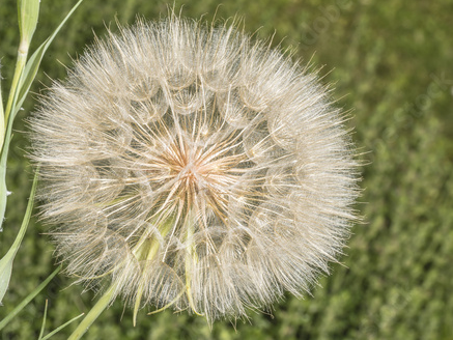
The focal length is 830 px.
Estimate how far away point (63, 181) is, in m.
0.26
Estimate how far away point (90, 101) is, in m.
0.25
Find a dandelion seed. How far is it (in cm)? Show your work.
Pixel: (193, 168)
Opposite edges: (34, 118), (351, 221)
Size in the image = sqrt((351 - 34)^2 + (221 - 118)^2) = 333 px
Physical size: about 10.3 cm
Distance = focal length * physical size / size in the image = 830 * 10.3 / 333 = 25.7 cm
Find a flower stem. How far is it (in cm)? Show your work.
Pixel: (17, 78)
Opposite edges: (5, 122), (25, 44)
Size in the image = sqrt((25 - 5)^2 + (122 - 44)^2) = 81 px
Physical size: about 2.2 cm
Distance = focal length * physical size / size in the image = 830 * 2.2 / 81 = 22.5 cm
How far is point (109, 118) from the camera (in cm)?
25.6
